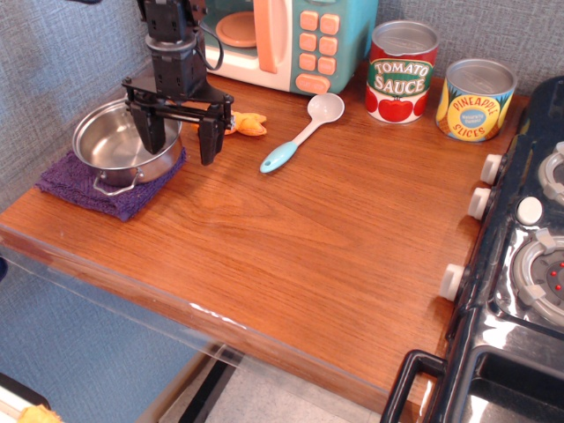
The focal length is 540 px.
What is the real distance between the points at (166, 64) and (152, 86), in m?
0.034
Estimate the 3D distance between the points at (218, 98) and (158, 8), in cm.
8.3
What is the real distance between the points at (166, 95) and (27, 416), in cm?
27.5
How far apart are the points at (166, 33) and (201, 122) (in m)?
0.076
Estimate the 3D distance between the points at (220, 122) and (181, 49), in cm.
6.9
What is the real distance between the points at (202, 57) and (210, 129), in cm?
6.4
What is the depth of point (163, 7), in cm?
40.4
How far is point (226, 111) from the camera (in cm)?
45.3
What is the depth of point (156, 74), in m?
0.442
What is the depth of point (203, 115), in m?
0.458
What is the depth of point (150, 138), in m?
0.483
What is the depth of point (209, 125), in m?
0.452
